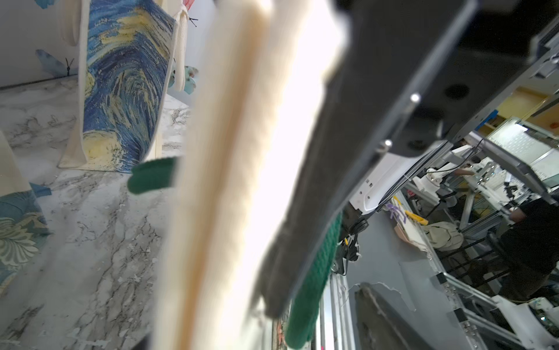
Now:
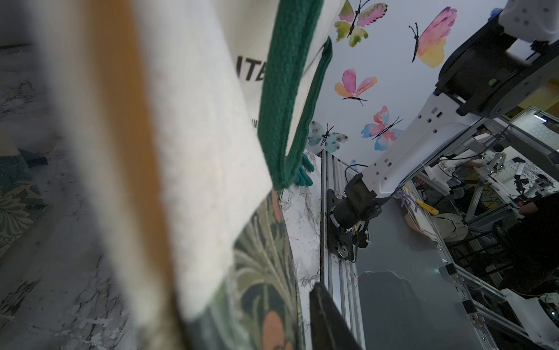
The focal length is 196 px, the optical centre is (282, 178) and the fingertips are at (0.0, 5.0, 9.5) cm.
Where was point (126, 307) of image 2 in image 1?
[124, 329]
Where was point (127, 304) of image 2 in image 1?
[124, 325]
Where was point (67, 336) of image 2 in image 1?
out of view
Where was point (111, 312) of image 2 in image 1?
[110, 333]
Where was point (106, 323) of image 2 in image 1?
[105, 345]
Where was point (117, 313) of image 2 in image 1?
[115, 335]
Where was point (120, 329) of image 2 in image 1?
[117, 349]
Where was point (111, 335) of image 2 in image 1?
out of view
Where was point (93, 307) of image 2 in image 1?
[92, 329]
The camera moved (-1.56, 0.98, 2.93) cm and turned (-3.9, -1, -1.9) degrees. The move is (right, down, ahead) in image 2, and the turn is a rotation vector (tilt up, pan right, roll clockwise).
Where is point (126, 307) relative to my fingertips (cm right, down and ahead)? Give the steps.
Same point in image 1: (124, 329)
Lens distortion: small
Corrected for the turn = (124, 329) rotated by (3.9, 1, 1.9) degrees = (132, 302)
Shift in x = 132 - 126 = 6 px, too small to triangulate
Depth by eye ≈ 23.7 cm
Right of the camera ≈ -18.9 cm
Down from the camera ≈ 14.7 cm
From the fingertips = (right, down, depth) - fingertips = (-18.9, 14.7, 23.7) - (0.0, 5.0, 9.5) = (-18.9, 9.7, 14.2) cm
Between the fingers? no
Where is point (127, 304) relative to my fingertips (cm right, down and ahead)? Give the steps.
Same point in image 1: (124, 325)
Lens distortion: small
Corrected for the turn = (124, 325) rotated by (3.9, 1, 1.9) degrees = (132, 299)
Shift in x = 132 - 127 = 5 px, too small to triangulate
Depth by eye ≈ 24.0 cm
Right of the camera ≈ -19.1 cm
Down from the camera ≈ 14.4 cm
From the fingertips = (right, down, depth) - fingertips = (-19.1, 14.4, 24.0) - (0.0, 5.0, 9.5) = (-19.1, 9.4, 14.5) cm
Between the fingers? no
